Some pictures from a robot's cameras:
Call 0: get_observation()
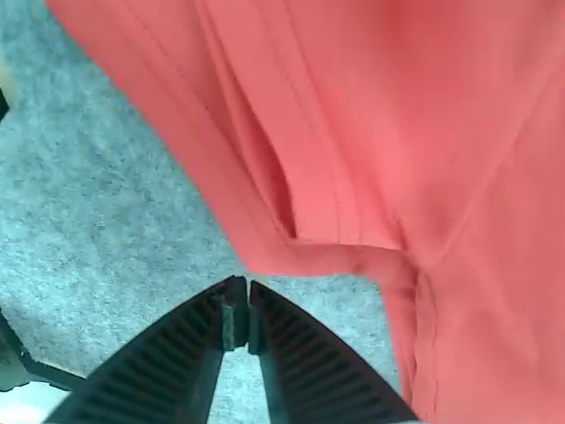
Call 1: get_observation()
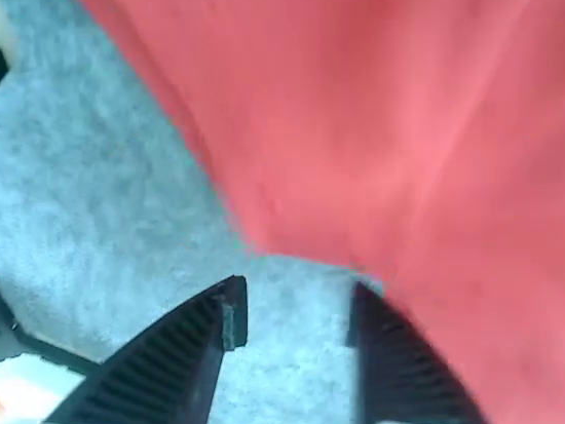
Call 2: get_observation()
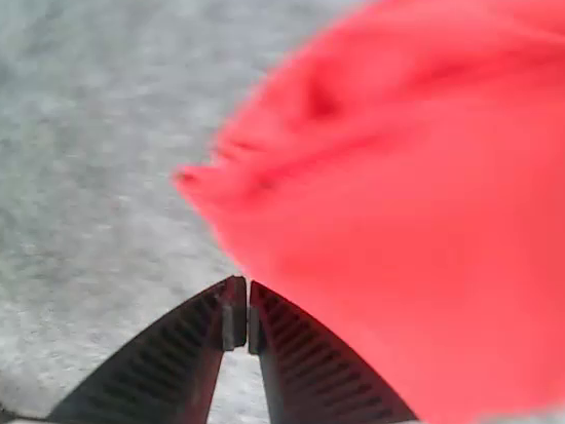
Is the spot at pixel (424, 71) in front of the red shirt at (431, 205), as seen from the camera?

yes

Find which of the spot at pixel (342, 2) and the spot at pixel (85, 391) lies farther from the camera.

For the spot at pixel (342, 2) versus the spot at pixel (85, 391), the deeper object is the spot at pixel (342, 2).

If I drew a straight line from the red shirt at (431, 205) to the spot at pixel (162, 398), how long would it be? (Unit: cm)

From the red shirt at (431, 205) to the spot at pixel (162, 398) it is 10.5cm.

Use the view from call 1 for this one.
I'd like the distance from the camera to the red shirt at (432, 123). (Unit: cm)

The camera's distance to the red shirt at (432, 123) comes out to 12.7cm.

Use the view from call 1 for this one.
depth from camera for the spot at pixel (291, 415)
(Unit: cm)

In camera coordinates, the spot at pixel (291, 415) has a depth of 23.3cm.

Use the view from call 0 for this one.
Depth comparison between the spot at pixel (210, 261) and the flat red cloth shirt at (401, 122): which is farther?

Of the spot at pixel (210, 261) and the flat red cloth shirt at (401, 122), the one sitting further away is the spot at pixel (210, 261).

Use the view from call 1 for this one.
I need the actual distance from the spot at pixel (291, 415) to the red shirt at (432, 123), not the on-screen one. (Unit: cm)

The distance separating the spot at pixel (291, 415) and the red shirt at (432, 123) is roughly 16.9cm.

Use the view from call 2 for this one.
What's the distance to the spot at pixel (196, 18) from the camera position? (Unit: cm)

Judging by eye, the spot at pixel (196, 18) is 12.6cm from the camera.

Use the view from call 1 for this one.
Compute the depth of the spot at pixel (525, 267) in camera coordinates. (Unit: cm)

The spot at pixel (525, 267) is at a depth of 15.3cm.

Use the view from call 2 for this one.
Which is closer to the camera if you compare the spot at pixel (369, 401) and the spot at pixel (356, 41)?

From the camera's viewpoint, the closer of the spot at pixel (369, 401) and the spot at pixel (356, 41) is the spot at pixel (369, 401).

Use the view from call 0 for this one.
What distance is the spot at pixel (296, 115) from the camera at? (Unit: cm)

In camera coordinates, the spot at pixel (296, 115) has a depth of 11.2cm.

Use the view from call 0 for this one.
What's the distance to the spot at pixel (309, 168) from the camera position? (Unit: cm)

The camera sees the spot at pixel (309, 168) at a depth of 11.7cm.

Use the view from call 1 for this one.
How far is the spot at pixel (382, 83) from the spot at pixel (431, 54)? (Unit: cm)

In the real scene, the spot at pixel (382, 83) and the spot at pixel (431, 54) are separated by 1.4cm, point to point.

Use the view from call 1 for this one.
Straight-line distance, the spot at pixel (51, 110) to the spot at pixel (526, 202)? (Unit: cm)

From the spot at pixel (51, 110) to the spot at pixel (526, 202) it is 14.4cm.

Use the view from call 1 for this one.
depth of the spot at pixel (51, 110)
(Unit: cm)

The spot at pixel (51, 110) lies at roughly 14.0cm from the camera.

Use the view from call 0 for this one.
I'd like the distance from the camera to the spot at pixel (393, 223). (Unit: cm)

From the lens, the spot at pixel (393, 223) is about 12.7cm away.

